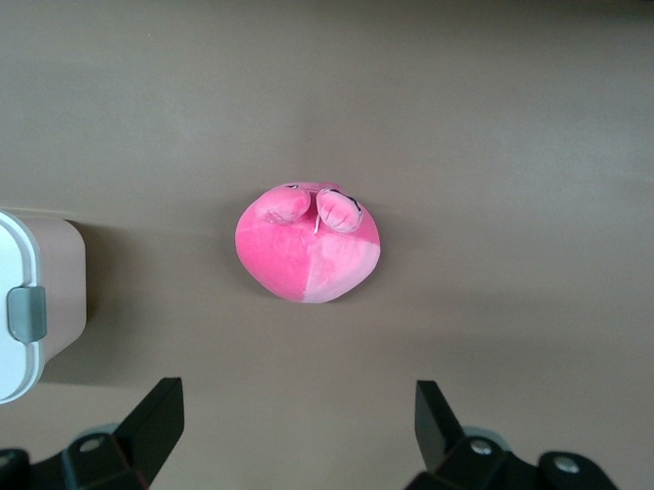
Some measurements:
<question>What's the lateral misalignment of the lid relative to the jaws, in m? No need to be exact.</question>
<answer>0.34 m left</answer>
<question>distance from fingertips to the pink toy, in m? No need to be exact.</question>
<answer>Approx. 0.29 m</answer>
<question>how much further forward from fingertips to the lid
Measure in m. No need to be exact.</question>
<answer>Approx. 0.29 m</answer>
